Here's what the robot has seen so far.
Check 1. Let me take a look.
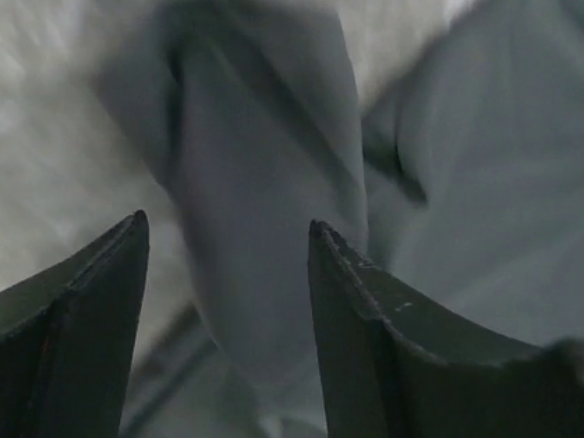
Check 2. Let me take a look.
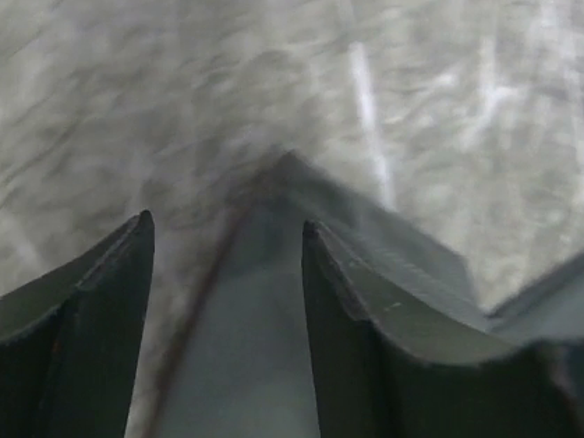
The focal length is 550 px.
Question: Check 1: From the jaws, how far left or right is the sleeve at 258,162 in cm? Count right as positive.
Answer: 0.9

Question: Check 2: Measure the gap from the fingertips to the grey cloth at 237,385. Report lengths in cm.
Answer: 7.3

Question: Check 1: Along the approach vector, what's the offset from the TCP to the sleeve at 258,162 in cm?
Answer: 5.5

